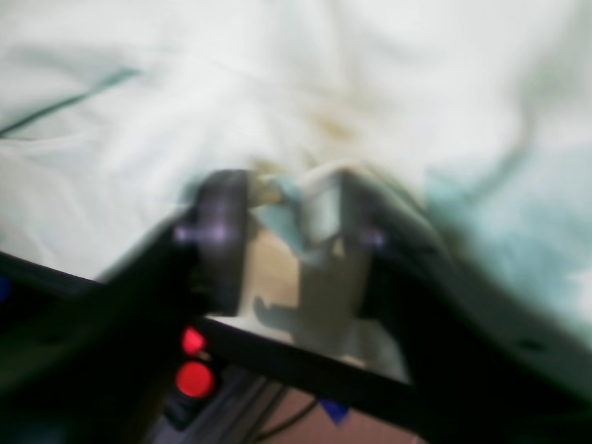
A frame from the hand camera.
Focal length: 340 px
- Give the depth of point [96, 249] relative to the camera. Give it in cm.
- 25.0cm.
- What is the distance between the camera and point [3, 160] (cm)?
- 27.9cm.
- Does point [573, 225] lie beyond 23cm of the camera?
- No.
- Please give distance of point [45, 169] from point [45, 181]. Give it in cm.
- 1.4cm.
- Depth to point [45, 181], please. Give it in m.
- 0.255m.
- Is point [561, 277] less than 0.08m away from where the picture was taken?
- No.
